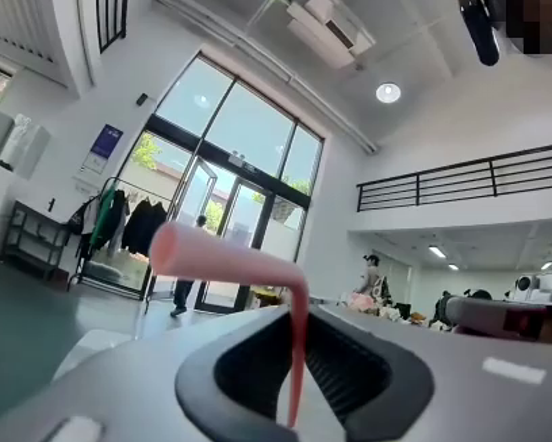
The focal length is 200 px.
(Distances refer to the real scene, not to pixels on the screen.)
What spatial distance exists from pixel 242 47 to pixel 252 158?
2167mm

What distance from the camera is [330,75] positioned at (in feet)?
13.711

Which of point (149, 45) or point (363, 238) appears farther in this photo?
point (363, 238)

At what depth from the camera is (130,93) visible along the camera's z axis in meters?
2.376

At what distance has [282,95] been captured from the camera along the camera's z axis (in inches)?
151.63

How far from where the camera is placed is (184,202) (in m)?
3.152

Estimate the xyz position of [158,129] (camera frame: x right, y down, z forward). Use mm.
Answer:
(-1867, -1410, 2853)

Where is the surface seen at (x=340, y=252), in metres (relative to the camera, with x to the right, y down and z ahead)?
(1.480, 0.738, 4.559)

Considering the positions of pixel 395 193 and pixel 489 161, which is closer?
pixel 489 161

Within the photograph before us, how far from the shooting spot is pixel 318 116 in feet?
14.255

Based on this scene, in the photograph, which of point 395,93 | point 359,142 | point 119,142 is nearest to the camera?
point 119,142

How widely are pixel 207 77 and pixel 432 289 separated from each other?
28.717 ft

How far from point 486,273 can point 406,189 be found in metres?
4.412

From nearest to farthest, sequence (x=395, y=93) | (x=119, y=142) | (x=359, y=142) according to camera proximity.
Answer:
(x=119, y=142), (x=395, y=93), (x=359, y=142)

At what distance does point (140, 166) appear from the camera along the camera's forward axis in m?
2.743

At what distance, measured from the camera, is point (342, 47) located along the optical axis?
2.926 m

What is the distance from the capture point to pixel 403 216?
12.339 feet

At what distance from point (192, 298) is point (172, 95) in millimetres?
3396

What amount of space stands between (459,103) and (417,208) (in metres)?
2.807

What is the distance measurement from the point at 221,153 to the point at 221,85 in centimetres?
142.4

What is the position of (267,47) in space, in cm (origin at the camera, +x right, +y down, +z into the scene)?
(-27.1, -352.9, 339.2)

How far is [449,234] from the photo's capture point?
3.594 metres

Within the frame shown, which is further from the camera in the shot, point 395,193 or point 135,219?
point 395,193
